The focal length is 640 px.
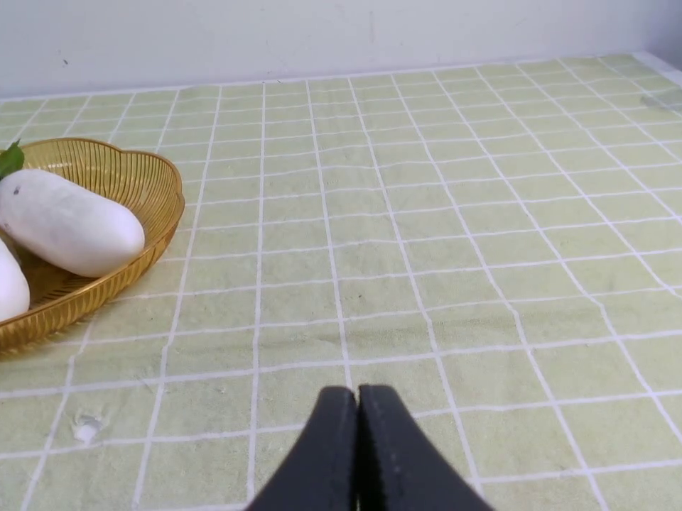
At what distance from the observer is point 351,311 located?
38.2 centimetres

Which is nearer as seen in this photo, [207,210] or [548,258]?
[548,258]

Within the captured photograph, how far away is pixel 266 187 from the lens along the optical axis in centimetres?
52.9

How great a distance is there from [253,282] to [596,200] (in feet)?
0.861

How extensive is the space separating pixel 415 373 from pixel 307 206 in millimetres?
203

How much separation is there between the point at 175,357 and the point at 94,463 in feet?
0.244

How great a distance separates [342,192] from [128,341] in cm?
21.6

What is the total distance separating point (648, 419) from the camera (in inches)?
11.86

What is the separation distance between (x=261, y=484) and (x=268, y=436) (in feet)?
0.089

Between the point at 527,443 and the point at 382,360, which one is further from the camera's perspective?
the point at 382,360

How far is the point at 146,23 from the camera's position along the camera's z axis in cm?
73.1

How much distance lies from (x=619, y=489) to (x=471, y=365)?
0.092 m

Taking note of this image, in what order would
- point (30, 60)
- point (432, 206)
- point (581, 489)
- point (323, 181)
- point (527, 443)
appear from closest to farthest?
point (581, 489)
point (527, 443)
point (432, 206)
point (323, 181)
point (30, 60)

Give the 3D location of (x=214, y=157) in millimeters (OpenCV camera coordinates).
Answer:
(-115, -89, 587)

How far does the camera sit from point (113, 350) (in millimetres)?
360

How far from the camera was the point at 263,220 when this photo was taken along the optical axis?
484 millimetres

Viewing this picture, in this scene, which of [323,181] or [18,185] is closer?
[18,185]

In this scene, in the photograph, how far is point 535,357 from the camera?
0.340m

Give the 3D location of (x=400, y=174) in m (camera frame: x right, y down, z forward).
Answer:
(0.049, -0.067, 0.538)

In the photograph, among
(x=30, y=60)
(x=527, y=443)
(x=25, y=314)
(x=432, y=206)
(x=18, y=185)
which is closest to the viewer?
(x=527, y=443)

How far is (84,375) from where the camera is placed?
34.5 cm

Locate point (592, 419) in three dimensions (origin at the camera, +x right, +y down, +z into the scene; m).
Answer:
(0.118, 0.077, 0.303)

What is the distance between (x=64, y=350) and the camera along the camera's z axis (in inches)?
14.29
